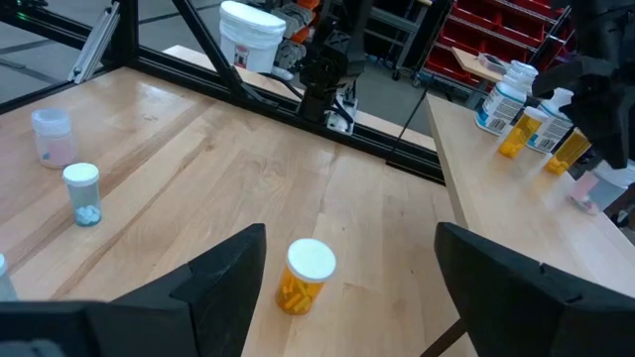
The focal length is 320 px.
**When swapping the bottle at pixel x=534, y=118 and the white cap at pixel x=312, y=262, which object travels toward the right of the frame: the bottle at pixel x=534, y=118 or the white cap at pixel x=312, y=262?
A. the bottle B. the white cap**
B. the white cap

**In a y-up frame laid over the photo, is the y component of the offset vector from the white cap at pixel x=312, y=262 toward the bottle at pixel x=534, y=118 negative or positive?
A. positive B. negative**
A. positive

**Reading the objects left to right like words in a sentence, does the bottle at pixel x=534, y=118 come after or before the white cap at pixel x=312, y=262?
A. before B. after**
B. after

